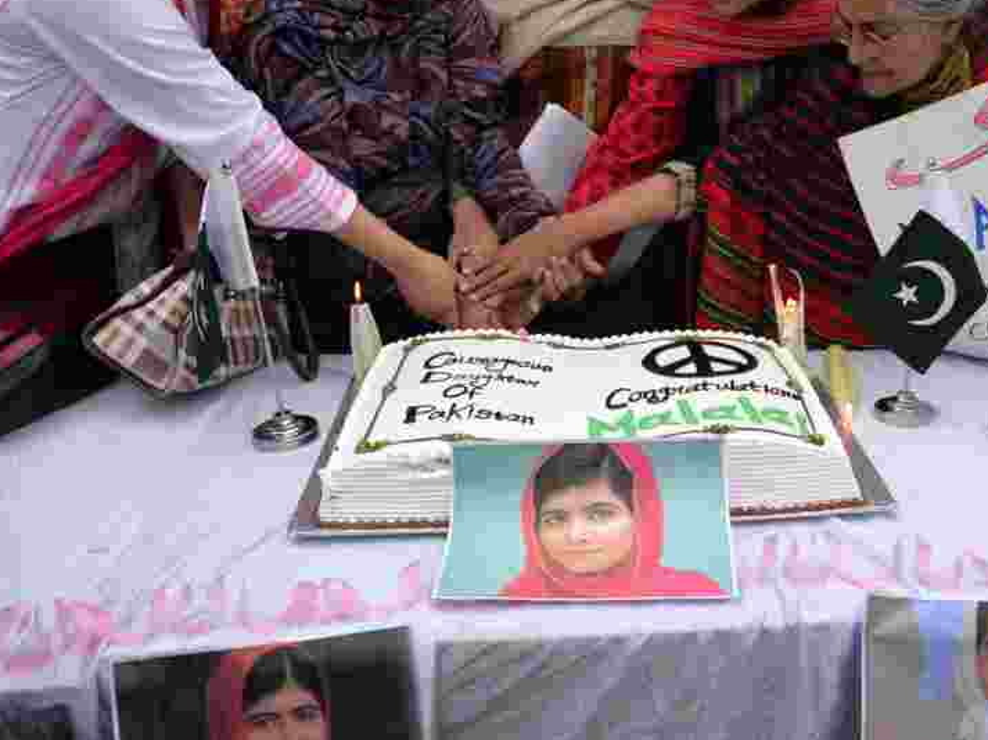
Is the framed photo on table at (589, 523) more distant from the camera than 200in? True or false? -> false
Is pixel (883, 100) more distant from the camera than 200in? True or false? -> false
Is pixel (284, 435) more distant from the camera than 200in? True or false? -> false
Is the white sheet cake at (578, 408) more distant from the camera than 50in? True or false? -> true
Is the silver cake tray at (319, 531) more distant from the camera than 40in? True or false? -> true
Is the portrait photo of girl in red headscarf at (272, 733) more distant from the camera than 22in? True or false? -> true
